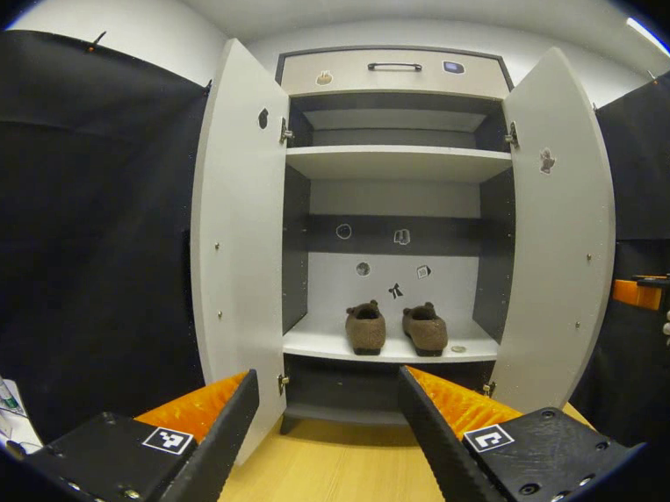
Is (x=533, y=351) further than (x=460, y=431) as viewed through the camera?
Yes

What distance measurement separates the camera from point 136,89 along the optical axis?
0.65 meters

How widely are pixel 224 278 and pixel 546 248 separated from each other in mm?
470

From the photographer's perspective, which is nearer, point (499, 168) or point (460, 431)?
point (460, 431)

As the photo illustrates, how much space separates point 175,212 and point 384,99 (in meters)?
0.89

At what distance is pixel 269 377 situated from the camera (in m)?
0.49

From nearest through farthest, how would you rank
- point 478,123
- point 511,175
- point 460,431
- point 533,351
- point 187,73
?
point 460,431 < point 533,351 < point 511,175 < point 478,123 < point 187,73

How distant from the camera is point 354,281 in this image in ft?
2.56

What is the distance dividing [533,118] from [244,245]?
1.751 feet

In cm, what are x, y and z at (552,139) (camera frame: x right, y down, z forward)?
(32.6, -18.7, 29.1)

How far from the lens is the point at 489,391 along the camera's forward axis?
44.4 centimetres

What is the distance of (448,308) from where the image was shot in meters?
0.74

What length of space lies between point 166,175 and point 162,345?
757 millimetres

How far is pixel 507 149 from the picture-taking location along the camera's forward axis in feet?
1.54

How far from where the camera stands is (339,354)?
535 millimetres

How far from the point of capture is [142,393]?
0.76 m

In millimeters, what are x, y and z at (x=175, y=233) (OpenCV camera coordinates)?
(-630, -76, 979)

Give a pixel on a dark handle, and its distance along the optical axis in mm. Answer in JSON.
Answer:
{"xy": [395, 66], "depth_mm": 465}

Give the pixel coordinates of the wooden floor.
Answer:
(338, 474)
